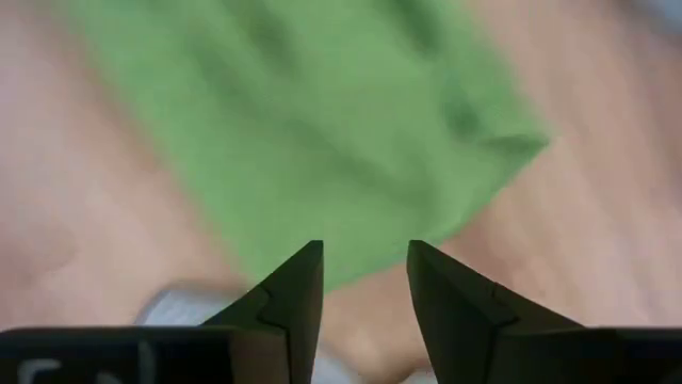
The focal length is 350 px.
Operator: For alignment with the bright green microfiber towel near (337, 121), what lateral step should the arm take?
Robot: Left: 1.1 centimeters
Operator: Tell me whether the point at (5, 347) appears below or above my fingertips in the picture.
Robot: Below
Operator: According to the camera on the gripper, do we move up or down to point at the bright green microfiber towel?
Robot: Up
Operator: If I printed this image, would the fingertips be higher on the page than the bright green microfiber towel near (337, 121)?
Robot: No
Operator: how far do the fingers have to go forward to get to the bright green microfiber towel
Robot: 9.6 centimeters
